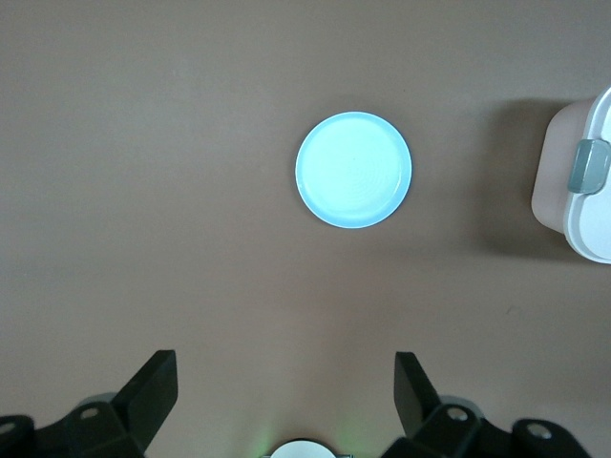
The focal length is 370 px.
The depth of pixel <9, 180> is 0.64 meters.
The range from the camera to pixel <412, 89> is 0.58 meters.
Pixel <209, 333> and pixel <9, 180> sit about 0.44 meters from each other.
When pixel <126, 257> and pixel <496, 36> are compared by camera distance, the farther is pixel <126, 257>.
The distance between the camera and pixel <479, 160> comes out to 0.60 meters.
